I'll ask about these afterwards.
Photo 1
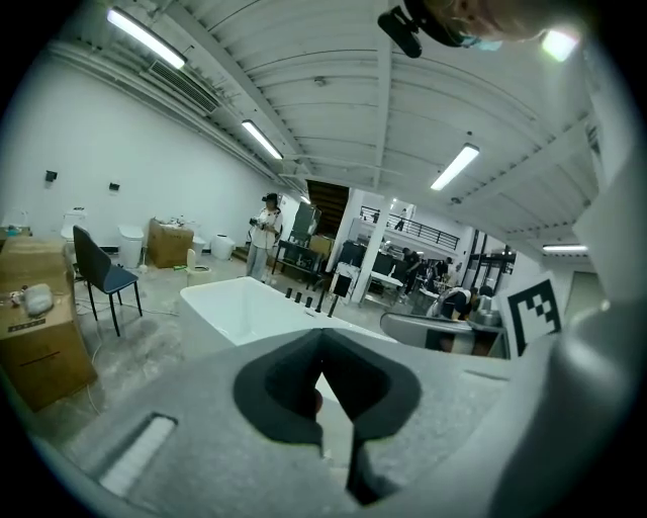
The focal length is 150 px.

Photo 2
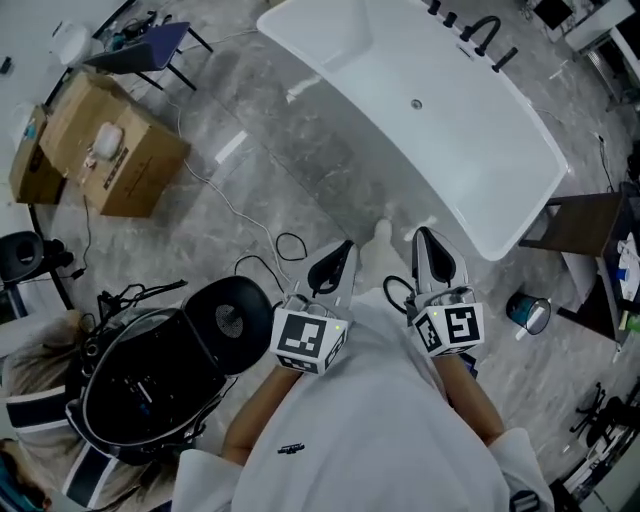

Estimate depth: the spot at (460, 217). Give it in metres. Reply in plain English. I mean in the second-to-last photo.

2.86 metres or so.

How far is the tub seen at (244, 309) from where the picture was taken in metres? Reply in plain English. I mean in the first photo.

1.31 metres, roughly.

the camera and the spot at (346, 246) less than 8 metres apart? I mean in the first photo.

Yep

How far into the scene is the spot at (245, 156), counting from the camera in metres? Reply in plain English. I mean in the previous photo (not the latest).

Approximately 2.93 metres.

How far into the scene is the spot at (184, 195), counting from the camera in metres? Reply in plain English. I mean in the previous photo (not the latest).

About 2.35 metres from the camera.

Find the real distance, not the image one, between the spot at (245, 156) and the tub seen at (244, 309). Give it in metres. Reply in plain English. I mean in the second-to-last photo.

Roughly 3.39 metres.

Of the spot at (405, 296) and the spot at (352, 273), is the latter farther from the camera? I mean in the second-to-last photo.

Nope

